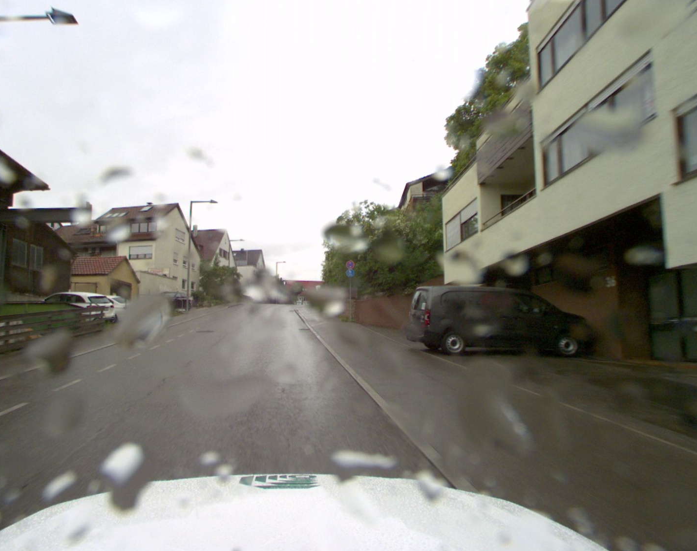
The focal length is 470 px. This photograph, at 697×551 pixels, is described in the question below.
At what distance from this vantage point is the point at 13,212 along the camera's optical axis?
683 inches

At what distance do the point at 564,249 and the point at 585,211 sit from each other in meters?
3.64

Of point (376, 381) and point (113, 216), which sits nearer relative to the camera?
point (376, 381)

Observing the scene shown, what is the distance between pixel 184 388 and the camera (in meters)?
7.36

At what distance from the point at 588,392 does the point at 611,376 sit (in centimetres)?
180

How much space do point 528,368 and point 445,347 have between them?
288 centimetres

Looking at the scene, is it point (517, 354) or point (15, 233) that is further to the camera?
point (15, 233)

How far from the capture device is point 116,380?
783cm

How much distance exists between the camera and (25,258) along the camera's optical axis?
22.7 m

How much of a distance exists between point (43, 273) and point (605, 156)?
23972 millimetres

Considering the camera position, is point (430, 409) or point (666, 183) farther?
point (666, 183)

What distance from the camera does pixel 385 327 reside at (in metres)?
22.1

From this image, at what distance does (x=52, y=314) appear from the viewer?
13.2m

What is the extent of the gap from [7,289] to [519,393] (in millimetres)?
21965

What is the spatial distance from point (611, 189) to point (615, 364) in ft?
11.6

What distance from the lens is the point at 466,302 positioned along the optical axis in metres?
13.0

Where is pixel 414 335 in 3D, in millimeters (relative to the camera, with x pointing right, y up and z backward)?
(1702, -1623, -13384)

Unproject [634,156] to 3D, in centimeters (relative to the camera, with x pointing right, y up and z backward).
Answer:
(524, 218, -1003)

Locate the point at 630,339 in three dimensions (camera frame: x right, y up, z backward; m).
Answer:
(6.88, -1.61, -13.16)

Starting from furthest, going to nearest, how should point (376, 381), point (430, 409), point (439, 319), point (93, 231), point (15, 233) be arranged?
point (93, 231) > point (15, 233) > point (439, 319) > point (376, 381) > point (430, 409)

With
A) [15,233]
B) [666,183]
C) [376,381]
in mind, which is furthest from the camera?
[15,233]

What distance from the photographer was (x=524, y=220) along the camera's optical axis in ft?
47.5

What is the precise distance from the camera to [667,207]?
8.59 metres
